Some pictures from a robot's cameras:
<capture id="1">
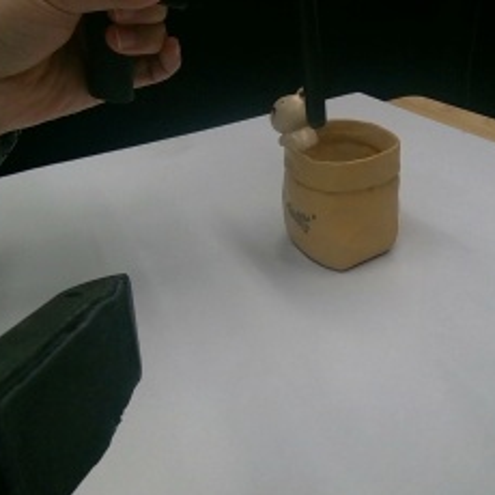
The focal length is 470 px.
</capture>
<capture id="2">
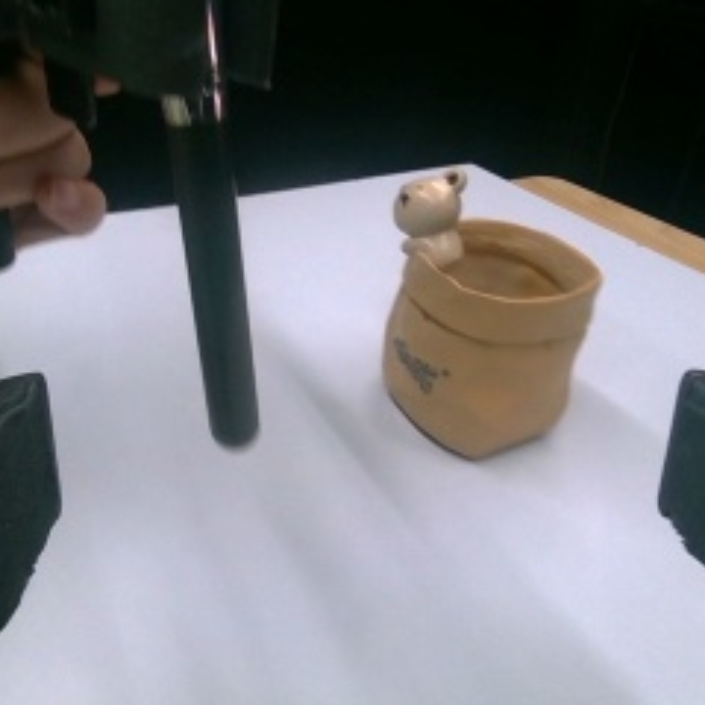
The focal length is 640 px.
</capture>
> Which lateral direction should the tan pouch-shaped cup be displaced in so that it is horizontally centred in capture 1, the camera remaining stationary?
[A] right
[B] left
B
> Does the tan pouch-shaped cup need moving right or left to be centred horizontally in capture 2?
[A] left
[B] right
A
